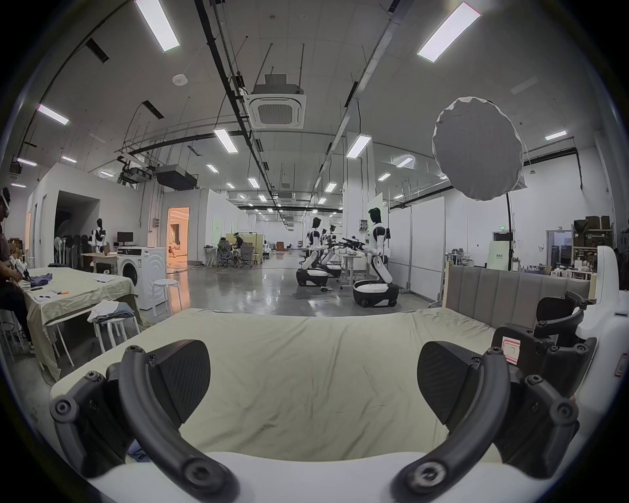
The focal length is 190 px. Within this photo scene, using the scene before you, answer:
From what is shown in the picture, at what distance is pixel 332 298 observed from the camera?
11.067ft

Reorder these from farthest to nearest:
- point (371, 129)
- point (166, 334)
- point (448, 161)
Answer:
point (371, 129)
point (448, 161)
point (166, 334)

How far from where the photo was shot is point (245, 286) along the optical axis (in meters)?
4.132

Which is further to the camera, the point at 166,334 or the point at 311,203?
the point at 311,203

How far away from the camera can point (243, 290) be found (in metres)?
3.750

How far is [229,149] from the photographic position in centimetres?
418.7

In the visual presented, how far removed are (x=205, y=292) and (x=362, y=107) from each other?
6500mm

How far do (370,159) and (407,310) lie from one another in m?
5.970

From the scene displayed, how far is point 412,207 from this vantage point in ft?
11.387

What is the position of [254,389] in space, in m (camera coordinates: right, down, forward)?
(-0.190, 0.432, 0.461)

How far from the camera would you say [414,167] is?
732.1 centimetres

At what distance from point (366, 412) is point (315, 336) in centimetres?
53.0

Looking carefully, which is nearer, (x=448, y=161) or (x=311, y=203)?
(x=448, y=161)

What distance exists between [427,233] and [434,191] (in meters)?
7.632

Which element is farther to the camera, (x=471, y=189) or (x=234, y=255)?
(x=234, y=255)

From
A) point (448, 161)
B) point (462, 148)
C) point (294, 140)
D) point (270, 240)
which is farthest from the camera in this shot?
point (270, 240)

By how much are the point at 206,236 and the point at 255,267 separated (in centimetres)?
239.9

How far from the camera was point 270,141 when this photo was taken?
6680 millimetres

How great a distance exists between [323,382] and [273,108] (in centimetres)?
366.2

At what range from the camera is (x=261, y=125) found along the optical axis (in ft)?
10.088

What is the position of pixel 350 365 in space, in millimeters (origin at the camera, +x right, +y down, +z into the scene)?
(138, 440, 629)

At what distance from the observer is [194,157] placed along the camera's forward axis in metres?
6.852

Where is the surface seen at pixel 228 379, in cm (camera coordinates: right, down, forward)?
(-29.1, 42.9, 48.9)
